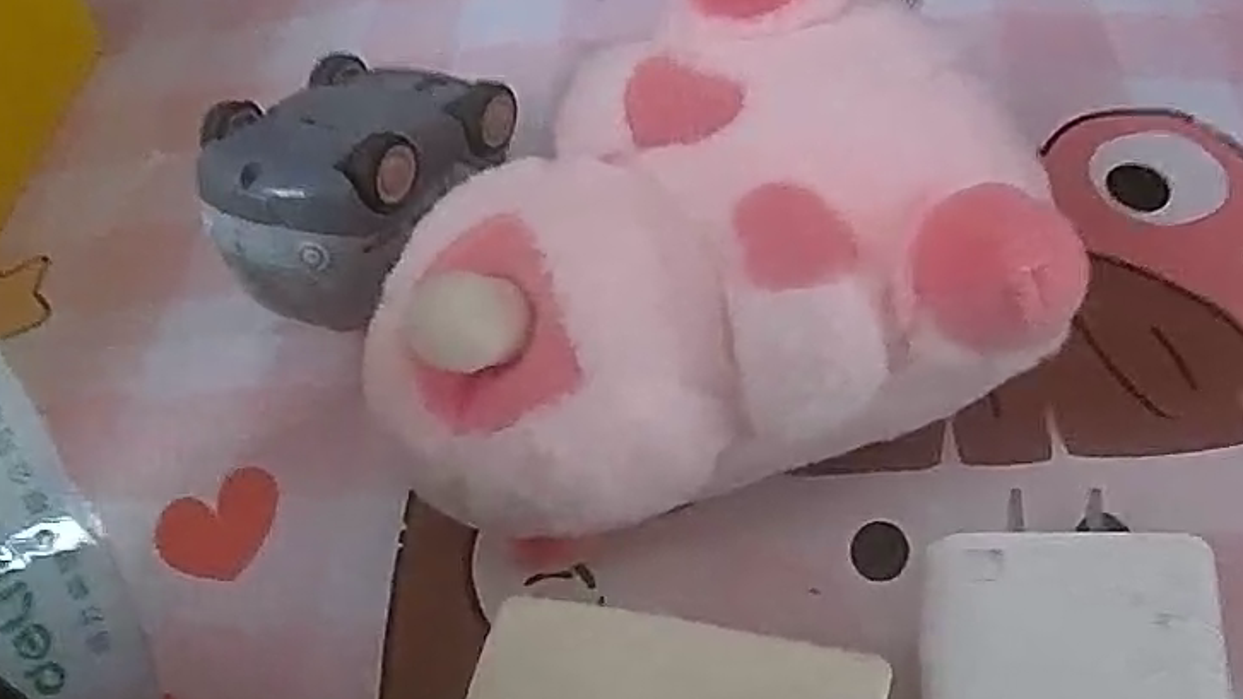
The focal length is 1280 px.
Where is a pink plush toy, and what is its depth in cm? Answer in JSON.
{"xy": [790, 241], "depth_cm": 16.4}
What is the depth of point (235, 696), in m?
0.206
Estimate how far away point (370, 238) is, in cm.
21.1
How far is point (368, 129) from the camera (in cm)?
21.3
